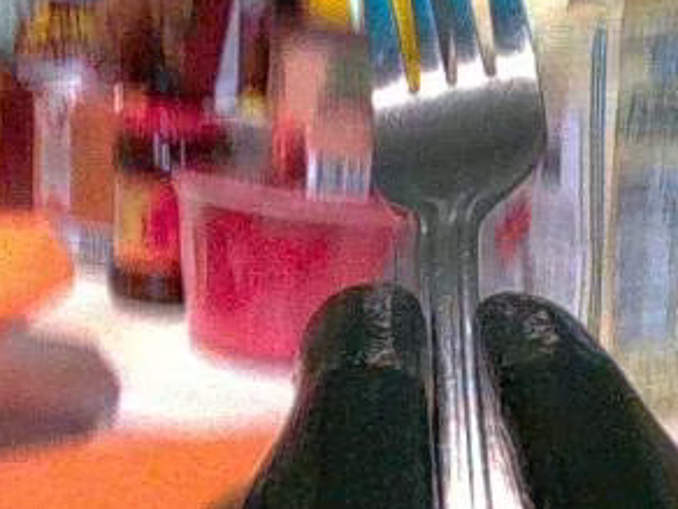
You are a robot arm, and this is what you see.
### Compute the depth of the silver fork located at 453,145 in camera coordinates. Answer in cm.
It's about 12.2 centimetres away.

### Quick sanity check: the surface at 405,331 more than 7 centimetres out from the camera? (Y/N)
Y.

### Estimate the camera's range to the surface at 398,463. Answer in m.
Approximately 0.068 metres.

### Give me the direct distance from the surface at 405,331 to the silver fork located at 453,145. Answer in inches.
I'd say 1.6 inches.

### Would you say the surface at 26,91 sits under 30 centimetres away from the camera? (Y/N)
N.

